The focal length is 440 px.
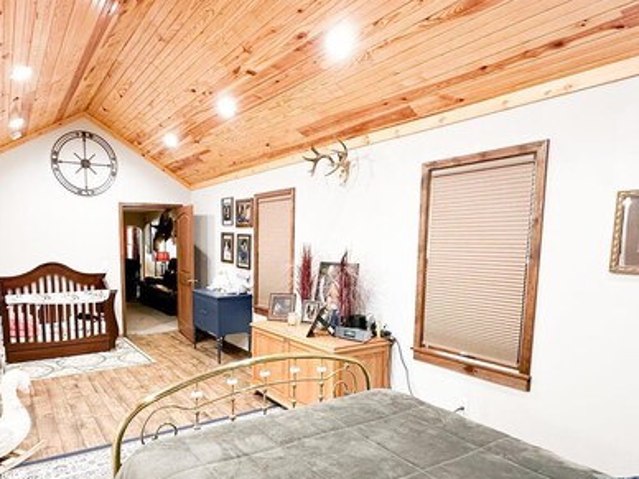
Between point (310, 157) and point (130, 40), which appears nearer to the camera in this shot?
point (130, 40)

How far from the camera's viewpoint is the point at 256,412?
3.69 metres

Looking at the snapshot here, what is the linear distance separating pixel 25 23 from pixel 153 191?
168 inches

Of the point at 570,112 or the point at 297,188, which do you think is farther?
the point at 297,188

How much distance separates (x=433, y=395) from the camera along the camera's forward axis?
336 centimetres

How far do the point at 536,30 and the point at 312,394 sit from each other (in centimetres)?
264

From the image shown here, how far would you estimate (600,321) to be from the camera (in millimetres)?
2570

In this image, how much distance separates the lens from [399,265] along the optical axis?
3.66 m

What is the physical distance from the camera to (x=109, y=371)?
4.64 m

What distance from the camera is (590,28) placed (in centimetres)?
243

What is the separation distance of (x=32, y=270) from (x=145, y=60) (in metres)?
3.40

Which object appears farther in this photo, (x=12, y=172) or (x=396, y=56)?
(x=12, y=172)

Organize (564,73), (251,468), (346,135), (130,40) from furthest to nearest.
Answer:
1. (346,135)
2. (130,40)
3. (564,73)
4. (251,468)

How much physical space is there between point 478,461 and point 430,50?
2205 millimetres

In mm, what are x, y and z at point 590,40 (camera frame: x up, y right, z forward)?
(919, 1242, 2491)

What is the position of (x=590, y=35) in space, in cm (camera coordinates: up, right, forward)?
(93, 123, 247)

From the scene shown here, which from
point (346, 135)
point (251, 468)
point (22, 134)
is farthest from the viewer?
point (22, 134)

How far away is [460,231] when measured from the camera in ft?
10.6

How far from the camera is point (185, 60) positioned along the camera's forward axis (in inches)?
139

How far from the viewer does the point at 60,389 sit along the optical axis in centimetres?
397

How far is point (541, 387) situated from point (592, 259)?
79 centimetres

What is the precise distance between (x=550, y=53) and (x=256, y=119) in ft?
7.95

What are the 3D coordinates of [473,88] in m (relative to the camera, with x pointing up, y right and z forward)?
(0.90, 0.90, 3.06)
